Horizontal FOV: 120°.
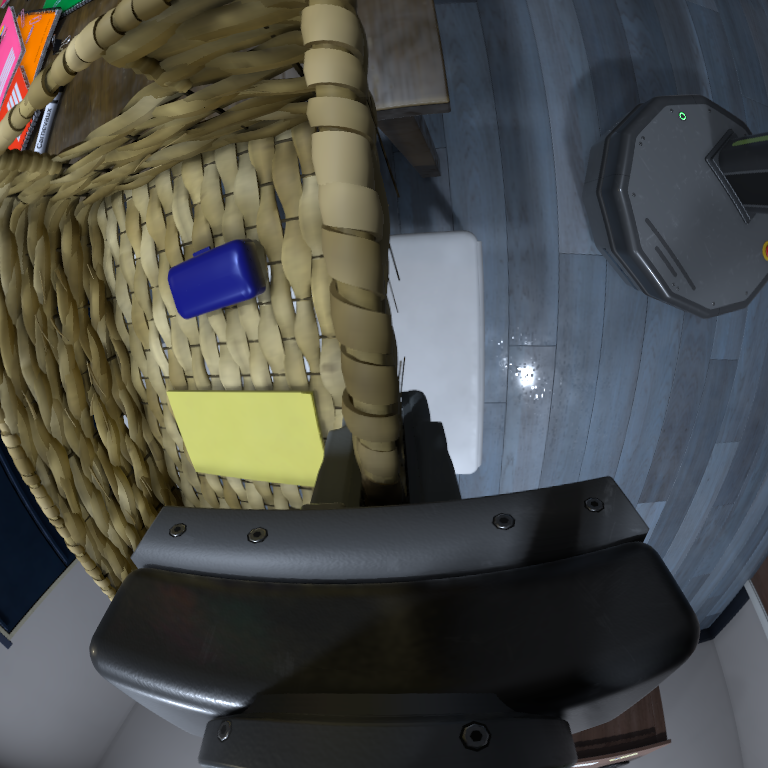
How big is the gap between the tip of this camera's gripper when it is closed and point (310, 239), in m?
0.104

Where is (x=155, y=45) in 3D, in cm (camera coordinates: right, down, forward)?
(-7.7, -11.4, 6.7)

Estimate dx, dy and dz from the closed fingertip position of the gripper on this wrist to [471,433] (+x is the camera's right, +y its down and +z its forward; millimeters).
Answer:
(160, 79, 493)

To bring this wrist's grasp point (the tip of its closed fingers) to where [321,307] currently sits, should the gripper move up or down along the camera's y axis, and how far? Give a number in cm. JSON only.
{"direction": "up", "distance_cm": 5.6}

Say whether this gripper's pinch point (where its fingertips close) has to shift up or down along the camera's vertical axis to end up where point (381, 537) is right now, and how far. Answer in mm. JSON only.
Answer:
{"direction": "down", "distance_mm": 17}

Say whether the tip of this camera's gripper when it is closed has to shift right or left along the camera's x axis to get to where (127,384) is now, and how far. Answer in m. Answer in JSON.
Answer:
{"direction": "left", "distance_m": 0.215}

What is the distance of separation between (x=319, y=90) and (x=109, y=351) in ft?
0.915

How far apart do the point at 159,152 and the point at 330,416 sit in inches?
7.81

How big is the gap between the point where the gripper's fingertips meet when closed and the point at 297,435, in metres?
0.097

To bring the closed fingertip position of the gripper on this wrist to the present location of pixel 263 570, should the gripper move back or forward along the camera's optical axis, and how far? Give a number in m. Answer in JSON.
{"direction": "back", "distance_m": 0.103}

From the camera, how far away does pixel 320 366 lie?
0.219 metres

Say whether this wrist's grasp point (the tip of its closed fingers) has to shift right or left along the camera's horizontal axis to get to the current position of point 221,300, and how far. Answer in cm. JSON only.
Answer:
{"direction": "left", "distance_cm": 9.4}

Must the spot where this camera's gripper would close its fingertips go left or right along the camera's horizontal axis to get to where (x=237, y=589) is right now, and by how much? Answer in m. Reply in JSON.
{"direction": "left", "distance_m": 0.028}

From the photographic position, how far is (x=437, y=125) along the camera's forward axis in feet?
2.539

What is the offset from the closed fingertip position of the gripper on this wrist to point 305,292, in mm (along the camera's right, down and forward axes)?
(-47, -65, 39)

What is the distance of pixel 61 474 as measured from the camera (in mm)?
192

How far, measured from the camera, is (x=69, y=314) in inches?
7.68

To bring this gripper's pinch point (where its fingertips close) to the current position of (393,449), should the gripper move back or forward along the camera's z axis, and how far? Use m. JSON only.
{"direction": "back", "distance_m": 0.074}

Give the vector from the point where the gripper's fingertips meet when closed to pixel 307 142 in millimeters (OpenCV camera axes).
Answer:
(-42, -141, -1)
